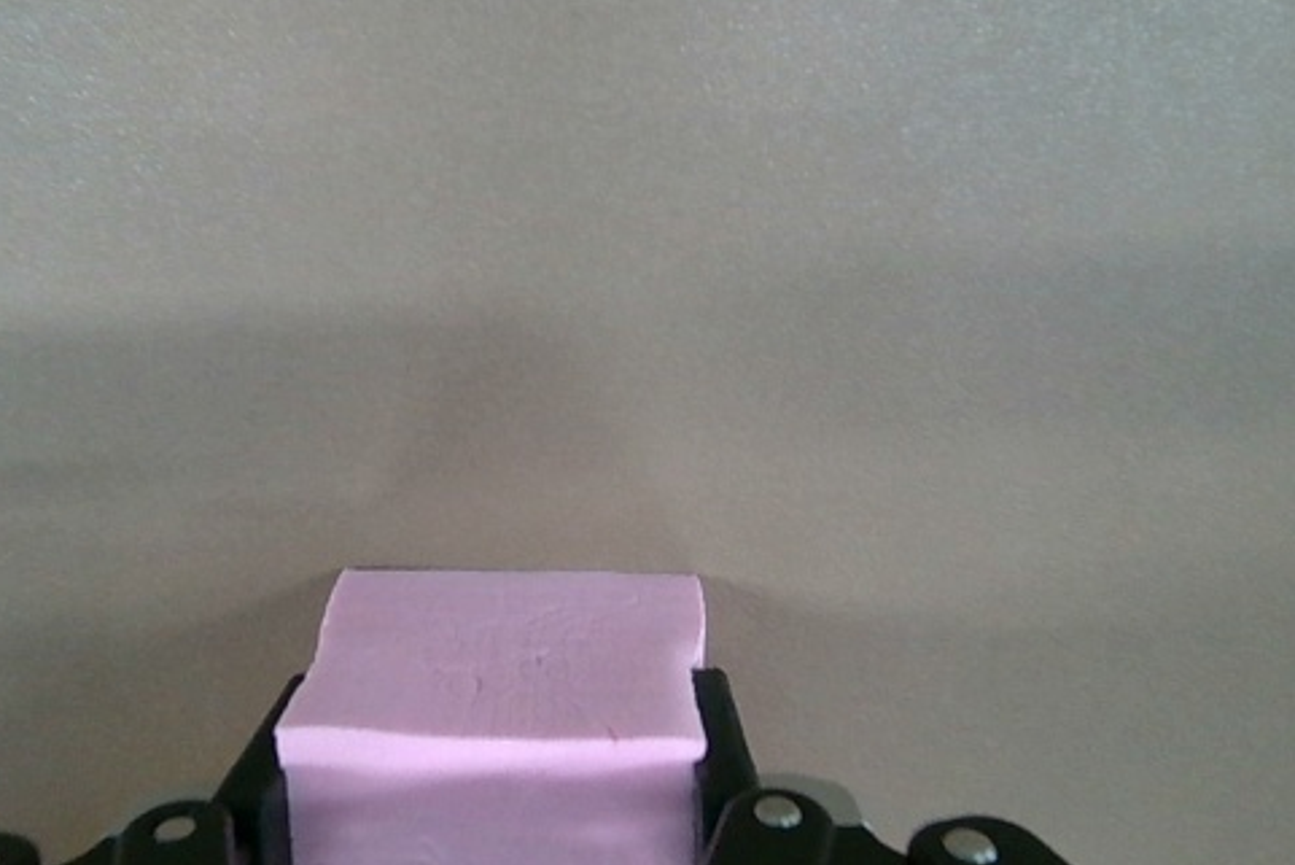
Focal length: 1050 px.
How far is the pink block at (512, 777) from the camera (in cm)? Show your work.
True size ~ 4.9 cm
Edge pixels: (289, 777), (690, 777)
Size in pixels = 690 - 289 = 401 px
Distance from the camera = focal length * true size / size in pixels = 1050 * 4.9 / 401 = 12.8 cm
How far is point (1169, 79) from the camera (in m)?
0.170
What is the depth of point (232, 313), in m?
0.176
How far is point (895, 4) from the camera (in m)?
0.169
